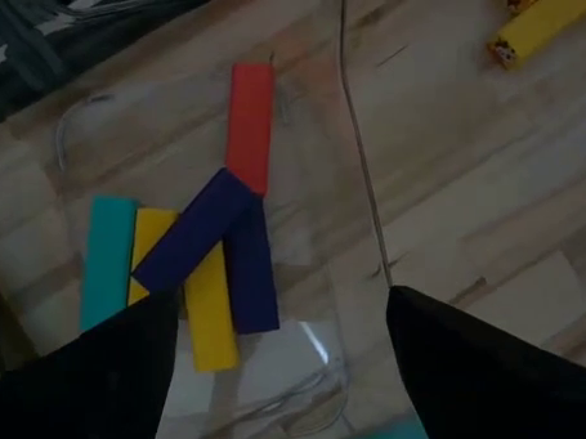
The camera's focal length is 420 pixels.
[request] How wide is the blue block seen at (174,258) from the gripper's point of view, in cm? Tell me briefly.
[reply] 2.3 cm, roughly.
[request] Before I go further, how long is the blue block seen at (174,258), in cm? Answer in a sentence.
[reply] It's 7.5 cm long.
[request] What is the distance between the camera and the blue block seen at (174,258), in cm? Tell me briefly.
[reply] Approximately 22.1 cm.
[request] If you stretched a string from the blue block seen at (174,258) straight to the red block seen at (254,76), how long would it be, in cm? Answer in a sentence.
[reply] My estimate is 11.3 cm.
